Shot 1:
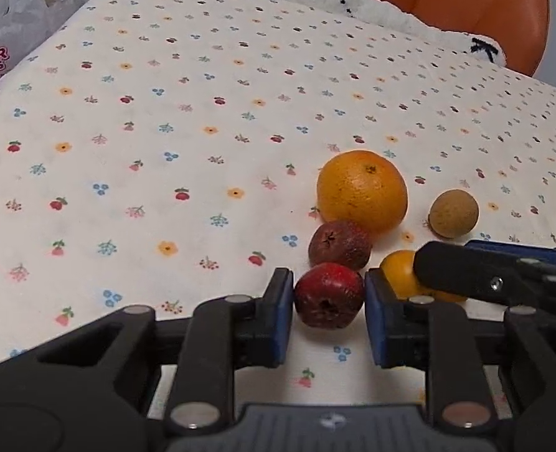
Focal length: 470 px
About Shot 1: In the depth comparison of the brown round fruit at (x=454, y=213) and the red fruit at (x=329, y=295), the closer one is the red fruit.
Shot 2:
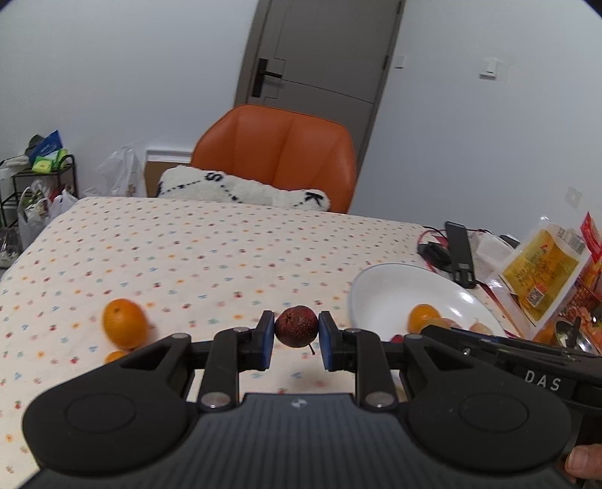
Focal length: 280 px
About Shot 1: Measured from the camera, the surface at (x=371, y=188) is 20 centimetres away.
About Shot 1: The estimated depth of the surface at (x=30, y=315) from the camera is 15 centimetres.
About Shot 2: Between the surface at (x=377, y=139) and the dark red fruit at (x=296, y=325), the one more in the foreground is the dark red fruit at (x=296, y=325).
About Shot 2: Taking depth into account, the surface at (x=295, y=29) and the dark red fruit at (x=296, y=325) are 168 centimetres apart.
